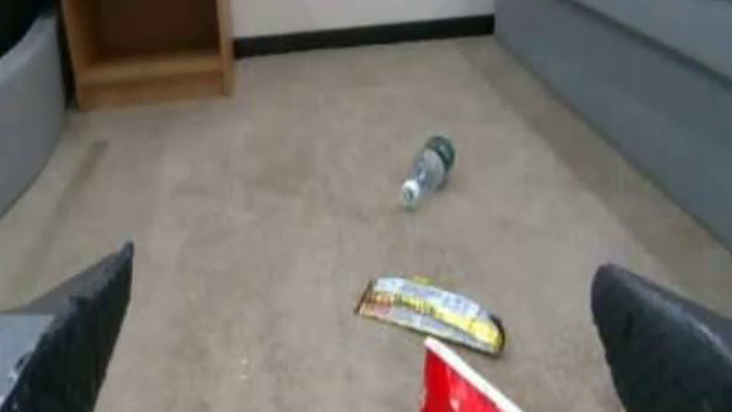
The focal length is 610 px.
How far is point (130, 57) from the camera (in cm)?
169.9
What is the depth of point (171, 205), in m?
1.132
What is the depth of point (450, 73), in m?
1.639
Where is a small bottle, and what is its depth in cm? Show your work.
Position in the image: (436, 158)
Opposite edges: (409, 208), (448, 138)
Span in the image = √((448 − 409)² + (208 − 138)²) = 80 px
True span ≈ 14.2 cm
Distance from the camera = focal length × true span ÷ span in the image = 610 × 14.2 ÷ 80 = 108.3 cm
